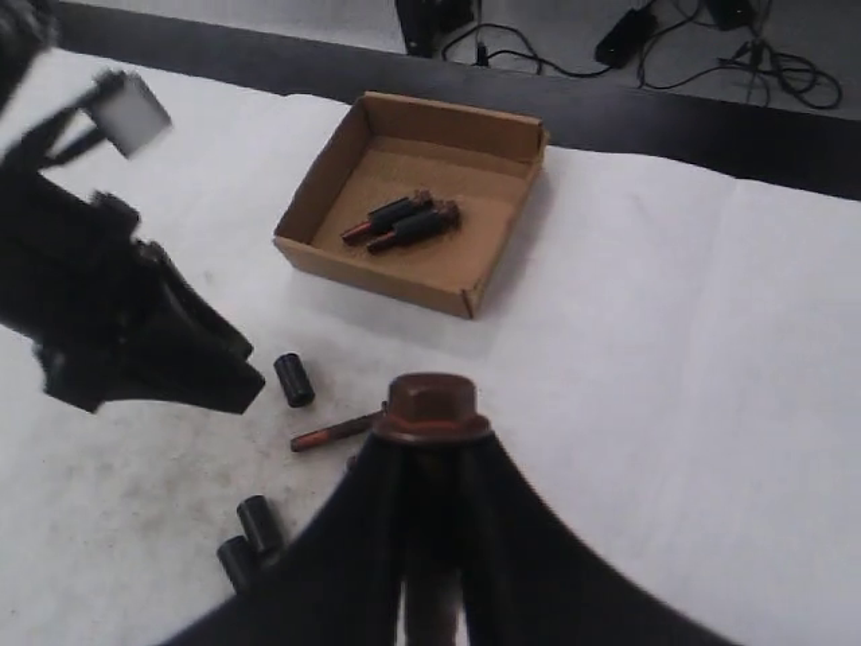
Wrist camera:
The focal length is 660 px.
Q: Give me the width of the box @ x=501, y=135, please.
Options: 322 mm | 163 mm
A: 163 mm
